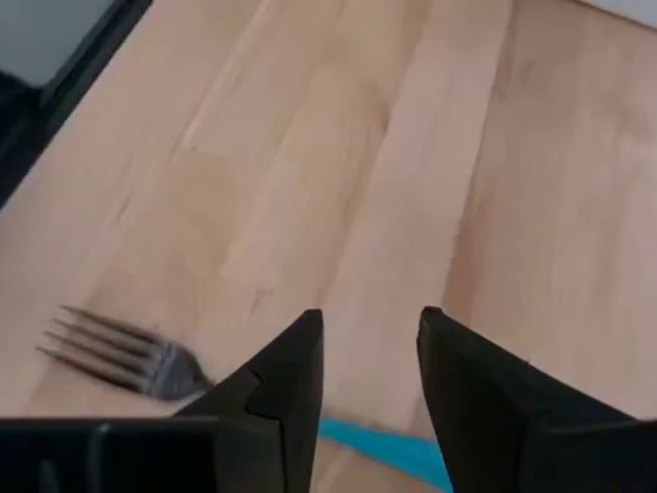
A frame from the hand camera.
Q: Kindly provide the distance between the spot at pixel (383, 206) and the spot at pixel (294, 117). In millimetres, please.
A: Around 65 millimetres
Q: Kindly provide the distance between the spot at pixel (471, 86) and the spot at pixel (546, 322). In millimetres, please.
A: Around 128 millimetres
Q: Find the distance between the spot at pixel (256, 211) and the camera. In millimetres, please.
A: Around 198 millimetres
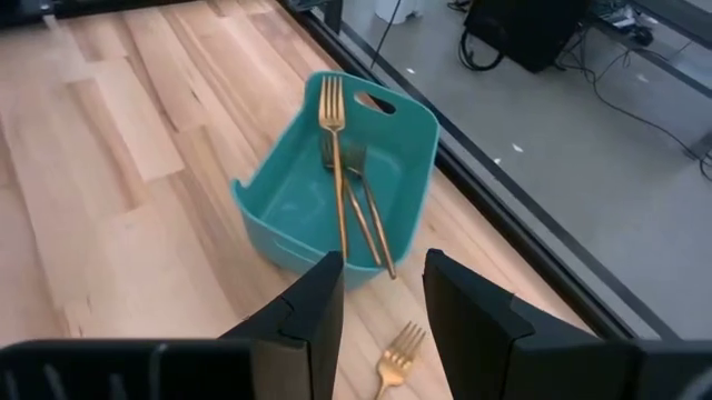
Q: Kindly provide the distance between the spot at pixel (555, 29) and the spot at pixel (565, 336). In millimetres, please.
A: Around 2422 millimetres
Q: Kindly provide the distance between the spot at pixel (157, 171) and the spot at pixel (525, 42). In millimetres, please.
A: Around 2312 millimetres
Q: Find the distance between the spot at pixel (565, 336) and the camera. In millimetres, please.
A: Around 60 millimetres
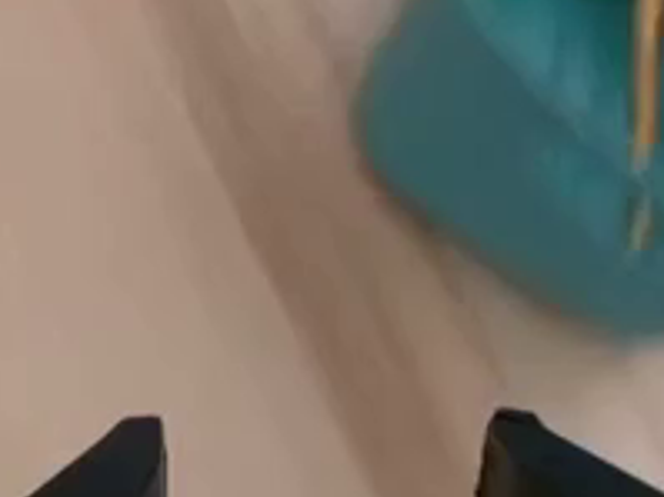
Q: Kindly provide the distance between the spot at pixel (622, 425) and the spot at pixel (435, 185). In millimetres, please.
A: Around 89 millimetres
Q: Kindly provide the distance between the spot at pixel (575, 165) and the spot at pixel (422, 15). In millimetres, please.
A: Around 50 millimetres
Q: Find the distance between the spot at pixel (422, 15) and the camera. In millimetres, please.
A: Around 260 millimetres
